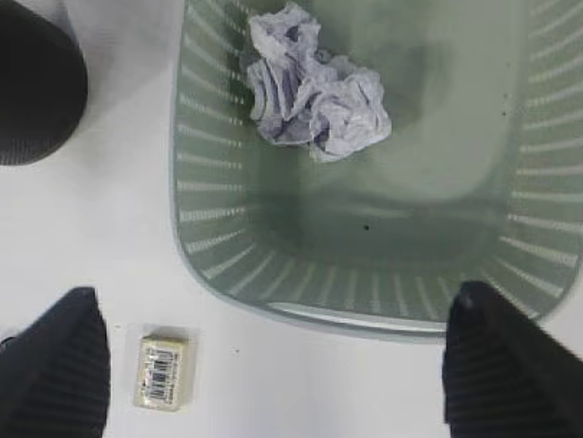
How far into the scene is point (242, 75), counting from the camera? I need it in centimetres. 33.0 cm
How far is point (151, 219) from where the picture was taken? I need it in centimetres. 35.6 cm
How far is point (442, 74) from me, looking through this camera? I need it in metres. 0.336 m
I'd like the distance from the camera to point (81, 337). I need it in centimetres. 10.4 cm
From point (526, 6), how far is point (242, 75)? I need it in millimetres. 137 mm
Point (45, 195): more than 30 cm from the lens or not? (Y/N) Y
